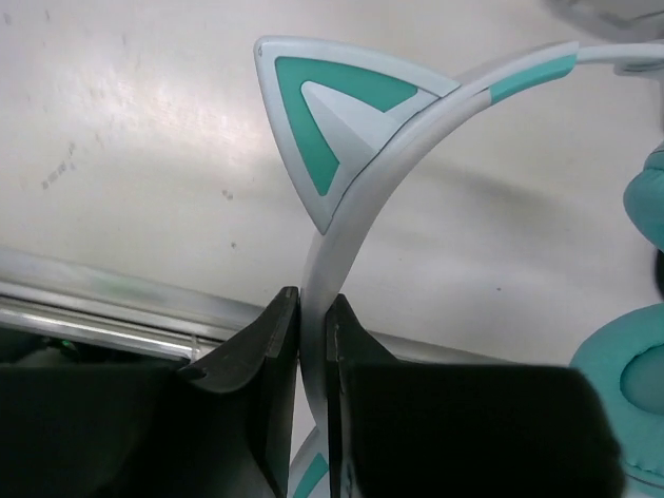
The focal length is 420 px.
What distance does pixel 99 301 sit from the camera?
0.33 meters

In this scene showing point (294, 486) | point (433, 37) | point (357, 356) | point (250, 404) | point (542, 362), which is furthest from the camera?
point (542, 362)

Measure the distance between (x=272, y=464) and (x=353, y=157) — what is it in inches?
2.89

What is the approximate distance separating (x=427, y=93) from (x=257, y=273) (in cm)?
26.2

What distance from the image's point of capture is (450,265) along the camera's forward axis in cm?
37.2

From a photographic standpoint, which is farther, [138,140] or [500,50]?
[500,50]

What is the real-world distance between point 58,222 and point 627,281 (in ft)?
1.68

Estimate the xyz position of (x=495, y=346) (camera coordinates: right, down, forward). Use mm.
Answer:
(157, 93, 395)

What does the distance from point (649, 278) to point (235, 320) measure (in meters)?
0.41

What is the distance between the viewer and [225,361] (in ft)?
0.27

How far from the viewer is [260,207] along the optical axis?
335mm

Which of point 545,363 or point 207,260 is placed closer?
point 207,260

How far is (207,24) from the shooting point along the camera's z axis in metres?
0.31

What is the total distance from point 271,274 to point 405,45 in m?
0.21

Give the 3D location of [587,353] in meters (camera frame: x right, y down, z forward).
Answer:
(0.108, 0.044, 0.173)

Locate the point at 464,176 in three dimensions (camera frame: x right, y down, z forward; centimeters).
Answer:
(11.5, -6.3, 36.0)

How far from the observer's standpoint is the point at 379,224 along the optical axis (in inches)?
13.95

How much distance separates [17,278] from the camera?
313mm

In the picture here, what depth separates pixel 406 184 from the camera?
35.2cm

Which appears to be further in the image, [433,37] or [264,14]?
[433,37]

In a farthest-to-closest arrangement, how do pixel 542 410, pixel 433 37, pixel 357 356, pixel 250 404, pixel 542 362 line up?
1. pixel 542 362
2. pixel 433 37
3. pixel 357 356
4. pixel 250 404
5. pixel 542 410

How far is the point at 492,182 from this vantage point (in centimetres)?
36.5

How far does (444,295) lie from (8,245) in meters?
0.35
